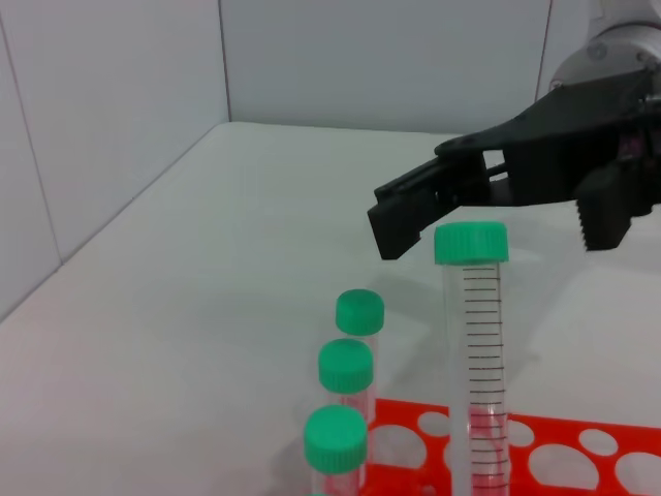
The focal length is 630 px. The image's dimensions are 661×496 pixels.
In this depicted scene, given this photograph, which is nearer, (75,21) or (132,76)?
(75,21)

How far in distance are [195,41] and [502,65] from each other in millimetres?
343

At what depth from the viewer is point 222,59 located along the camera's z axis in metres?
0.759

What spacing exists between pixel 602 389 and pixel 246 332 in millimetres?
226

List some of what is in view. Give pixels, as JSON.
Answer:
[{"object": "tube", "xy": [472, 341]}, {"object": "rack", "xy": [578, 455]}]

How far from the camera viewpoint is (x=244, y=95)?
787 millimetres

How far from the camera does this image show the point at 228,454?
33.7cm

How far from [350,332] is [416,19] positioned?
1.812ft

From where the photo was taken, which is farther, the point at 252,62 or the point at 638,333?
the point at 252,62

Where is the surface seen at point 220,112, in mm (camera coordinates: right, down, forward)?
(-126, -171, 773)

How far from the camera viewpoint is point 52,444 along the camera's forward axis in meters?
0.341

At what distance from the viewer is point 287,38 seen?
74.3 centimetres

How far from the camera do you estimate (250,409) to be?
364mm

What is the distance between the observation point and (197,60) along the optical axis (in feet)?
2.271

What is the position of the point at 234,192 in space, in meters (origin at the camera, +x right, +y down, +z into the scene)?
(-0.086, -0.057, 0.612)

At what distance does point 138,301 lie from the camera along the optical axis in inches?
17.92

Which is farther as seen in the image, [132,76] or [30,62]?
[132,76]

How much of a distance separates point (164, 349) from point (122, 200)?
21.5 centimetres
